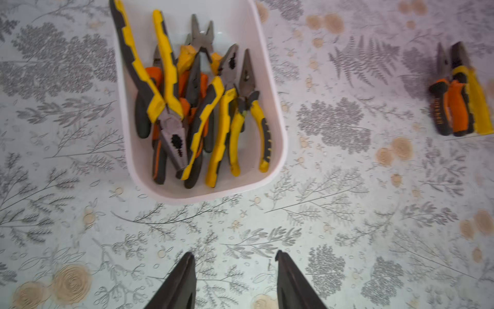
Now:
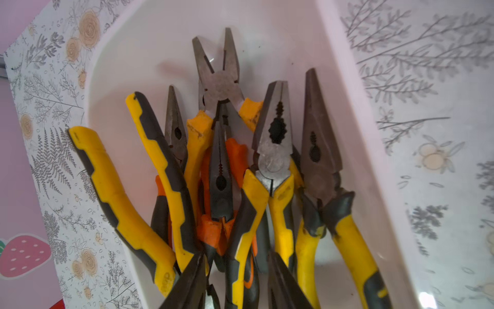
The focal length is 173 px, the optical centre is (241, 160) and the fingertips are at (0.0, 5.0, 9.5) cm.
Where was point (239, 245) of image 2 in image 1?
[204, 110]
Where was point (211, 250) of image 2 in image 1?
[182, 116]
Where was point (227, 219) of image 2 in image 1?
[194, 105]
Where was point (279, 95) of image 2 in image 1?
[235, 49]
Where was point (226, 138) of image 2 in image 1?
[199, 68]
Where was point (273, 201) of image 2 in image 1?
[224, 96]
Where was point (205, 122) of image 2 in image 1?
[192, 50]
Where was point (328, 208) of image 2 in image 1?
[249, 97]
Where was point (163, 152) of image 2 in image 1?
[170, 45]
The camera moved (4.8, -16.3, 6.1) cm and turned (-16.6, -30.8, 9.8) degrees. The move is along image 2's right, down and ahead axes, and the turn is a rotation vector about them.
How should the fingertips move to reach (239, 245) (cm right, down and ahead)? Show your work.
Same point in image 1: (204, 110)
Lens distortion: small
Without the rotation = (204, 110) rotated by (16.6, 30.8, -9.8) degrees = (287, 46)
Disparity in y = 46 - 245 = -199 px
Pixels from centre = 46 - 160 = -114 px
Depth = (focal length · move down - pixels from centre · move ahead) / disparity = (173 · (-16.3) - (-114) · 6.1) / (-199) = (-2819.9 - (-695.4)) / (-199) = -2124.5 / (-199) = 10.7 cm
Right of the camera ≈ -0.1 cm
Down from the camera ≈ 4.9 cm
Offset = (right, down, depth) - fingertips = (-0.1, 4.9, 10.7) - (0.0, 5.0, 9.5) = (-0.1, -0.1, 1.2) cm
If I closed now, would that point be between the fingertips? maybe
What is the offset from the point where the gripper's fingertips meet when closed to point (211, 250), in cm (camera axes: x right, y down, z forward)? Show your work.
Same point in image 1: (182, 116)
Lens distortion: small
Without the rotation = (182, 116) rotated by (16.6, 30.8, -9.8) degrees = (265, 63)
Disparity in y = 63 - 250 = -187 px
Pixels from centre = 63 - 160 = -97 px
Depth = (focal length · move down - pixels from centre · move ahead) / disparity = (173 · (-16.3) - (-97) · 6.1) / (-187) = (-2819.9 - (-591.7)) / (-187) = -2228.2 / (-187) = 11.9 cm
Right of the camera ≈ -2.1 cm
Down from the camera ≈ 5.8 cm
Offset = (right, down, depth) - fingertips = (-2.1, 5.8, 11.9) - (0.0, 5.0, 9.5) = (-2.1, 0.8, 2.4) cm
If I closed now, would that point be between the fingertips? no
